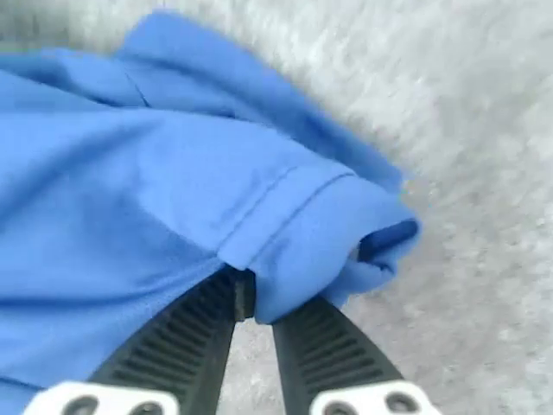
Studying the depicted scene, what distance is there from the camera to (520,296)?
16.9cm

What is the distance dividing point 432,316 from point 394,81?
0.10 meters

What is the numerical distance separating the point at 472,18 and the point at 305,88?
67 mm

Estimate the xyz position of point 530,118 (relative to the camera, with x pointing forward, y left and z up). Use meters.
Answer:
(0.154, -0.097, 0.035)

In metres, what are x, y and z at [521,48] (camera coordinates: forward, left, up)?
(0.148, -0.090, 0.061)

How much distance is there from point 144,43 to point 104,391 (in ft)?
0.33

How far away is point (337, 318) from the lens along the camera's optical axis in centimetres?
10.4

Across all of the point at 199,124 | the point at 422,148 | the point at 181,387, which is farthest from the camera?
the point at 422,148

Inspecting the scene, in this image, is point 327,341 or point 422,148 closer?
point 327,341

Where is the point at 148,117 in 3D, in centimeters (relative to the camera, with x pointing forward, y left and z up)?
(12.3, 4.3, 2.9)

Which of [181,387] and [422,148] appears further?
[422,148]

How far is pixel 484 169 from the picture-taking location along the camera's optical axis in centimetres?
15.6

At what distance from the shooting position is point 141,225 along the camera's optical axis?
0.13 metres

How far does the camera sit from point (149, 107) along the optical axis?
12.7 cm

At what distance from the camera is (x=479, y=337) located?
6.67 inches

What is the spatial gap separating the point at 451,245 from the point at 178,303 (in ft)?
0.37

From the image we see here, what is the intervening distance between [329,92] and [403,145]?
35 millimetres

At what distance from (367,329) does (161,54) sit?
0.424 feet

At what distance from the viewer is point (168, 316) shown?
0.328ft

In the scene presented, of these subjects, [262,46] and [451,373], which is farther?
[451,373]

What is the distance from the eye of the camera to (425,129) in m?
0.15

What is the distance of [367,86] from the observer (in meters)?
0.14

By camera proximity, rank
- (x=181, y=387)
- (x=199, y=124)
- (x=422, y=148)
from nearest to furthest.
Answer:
1. (x=181, y=387)
2. (x=199, y=124)
3. (x=422, y=148)
